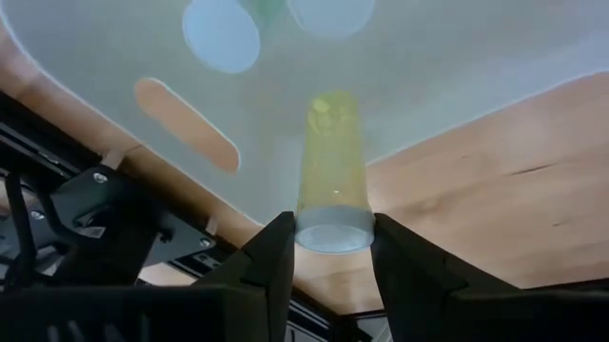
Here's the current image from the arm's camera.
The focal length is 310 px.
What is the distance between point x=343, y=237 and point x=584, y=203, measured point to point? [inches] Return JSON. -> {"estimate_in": 10.2}
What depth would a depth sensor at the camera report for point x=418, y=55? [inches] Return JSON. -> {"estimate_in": 6.5}
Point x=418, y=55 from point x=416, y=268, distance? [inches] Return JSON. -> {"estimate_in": 5.3}
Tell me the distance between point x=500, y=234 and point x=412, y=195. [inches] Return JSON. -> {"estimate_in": 4.2}
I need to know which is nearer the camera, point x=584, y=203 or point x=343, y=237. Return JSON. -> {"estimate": "point x=343, y=237"}
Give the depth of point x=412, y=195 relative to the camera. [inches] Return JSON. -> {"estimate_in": 10.0}
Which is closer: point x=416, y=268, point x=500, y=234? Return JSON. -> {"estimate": "point x=416, y=268"}
